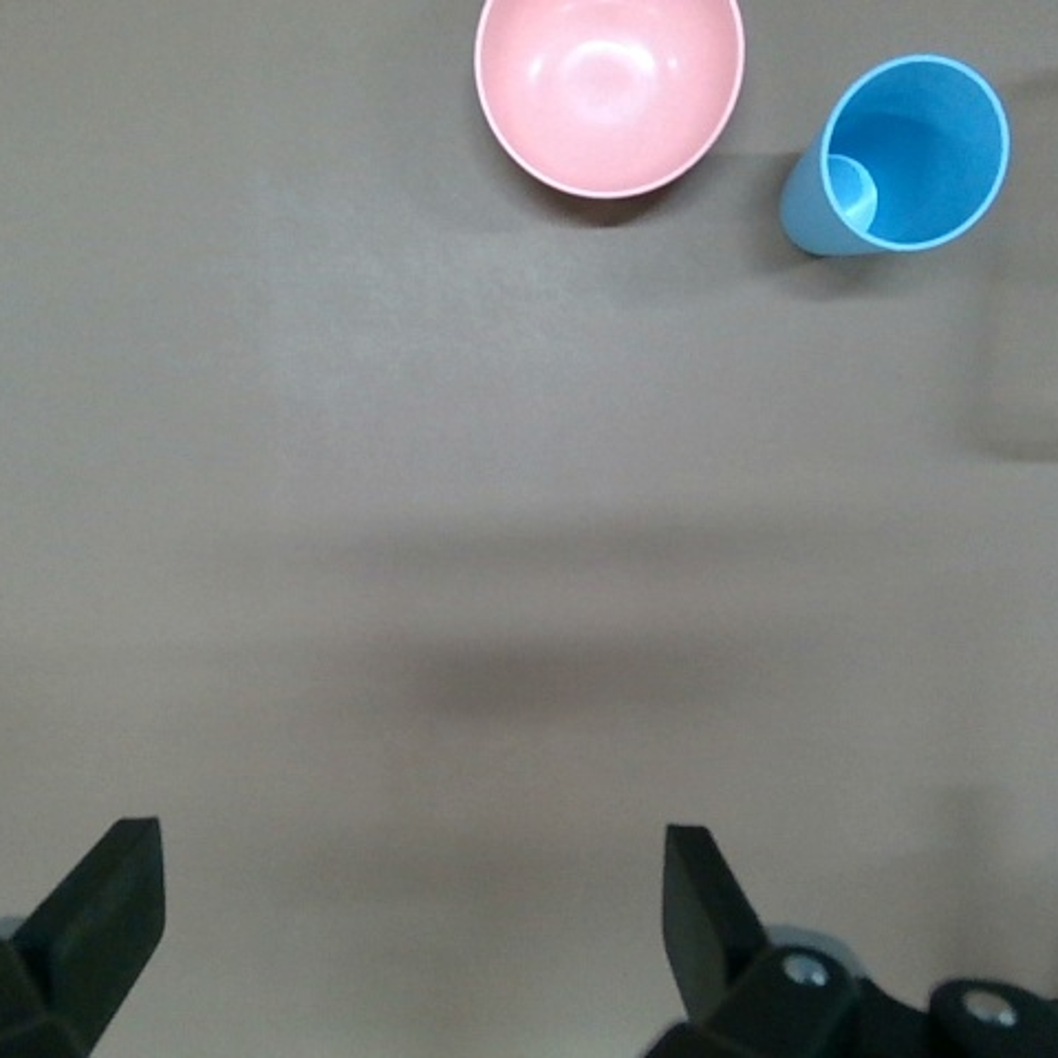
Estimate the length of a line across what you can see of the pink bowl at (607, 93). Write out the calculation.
Real size: about 13.0 cm
Opposite edges: (481, 99), (735, 99)
Size in the image = 735 - 481 = 254 px
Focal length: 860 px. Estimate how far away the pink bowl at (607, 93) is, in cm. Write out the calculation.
Depth = focal length * real size / size in the image = 860 * 13.0 / 254 = 44.0 cm
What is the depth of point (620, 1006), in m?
0.57
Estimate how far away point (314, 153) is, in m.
0.49
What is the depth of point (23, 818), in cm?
56.3
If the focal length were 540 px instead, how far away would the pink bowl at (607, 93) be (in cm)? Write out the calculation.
Depth = focal length * real size / size in the image = 540 * 13.0 / 254 = 27.6 cm
